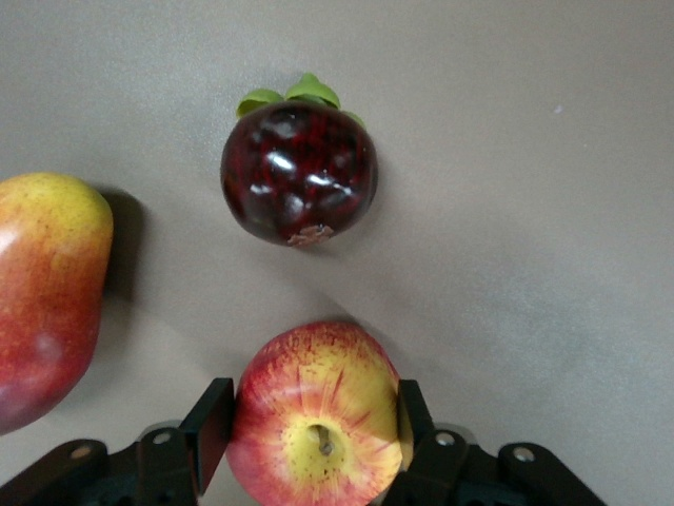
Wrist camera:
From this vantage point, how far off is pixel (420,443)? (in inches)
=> Roughly 4.5in from the viewpoint.
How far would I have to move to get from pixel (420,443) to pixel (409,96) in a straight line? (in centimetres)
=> Around 14.5cm.
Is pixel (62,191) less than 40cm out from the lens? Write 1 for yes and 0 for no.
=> 1
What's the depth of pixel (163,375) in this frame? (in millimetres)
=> Pixel (163,375) sits about 209mm away.
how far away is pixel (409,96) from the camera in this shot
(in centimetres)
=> Roughly 18.6cm.
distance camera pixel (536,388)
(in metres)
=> 0.204m or so.
